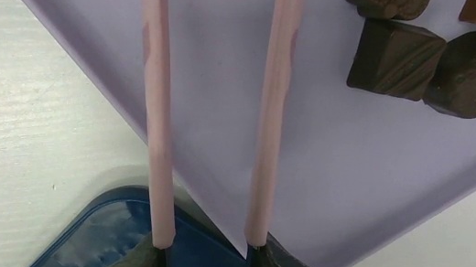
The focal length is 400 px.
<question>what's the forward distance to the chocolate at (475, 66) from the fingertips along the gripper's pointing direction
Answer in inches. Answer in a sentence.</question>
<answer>That'd be 1.8 inches.</answer>
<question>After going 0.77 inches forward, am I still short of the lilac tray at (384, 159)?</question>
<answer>yes</answer>
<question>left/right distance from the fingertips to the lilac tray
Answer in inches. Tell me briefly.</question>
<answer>3.1 inches right, roughly.</answer>
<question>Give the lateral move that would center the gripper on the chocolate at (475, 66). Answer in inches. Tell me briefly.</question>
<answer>Roughly 3.9 inches right.</answer>
